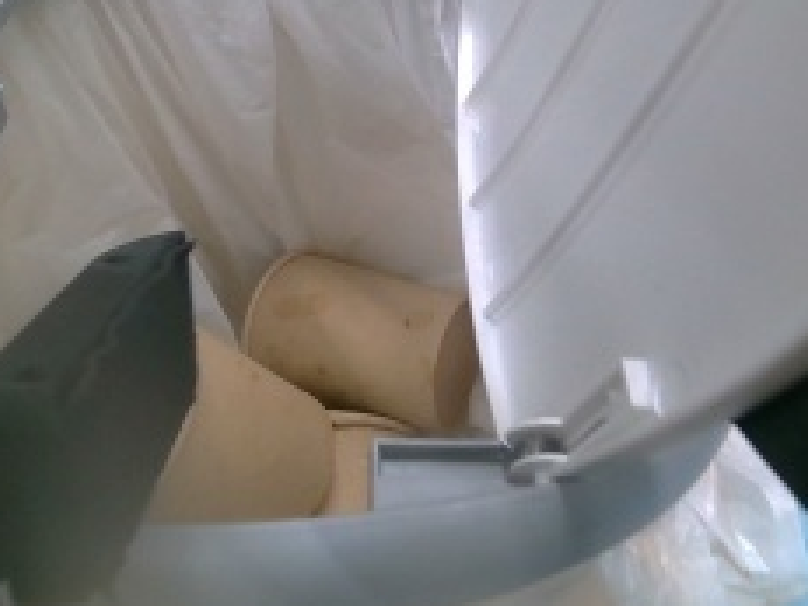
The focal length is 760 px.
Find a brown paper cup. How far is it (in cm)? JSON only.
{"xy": [365, 334], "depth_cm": 29.3}
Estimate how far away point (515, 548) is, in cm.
11.5
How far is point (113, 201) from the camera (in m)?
0.265
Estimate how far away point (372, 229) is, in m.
0.315
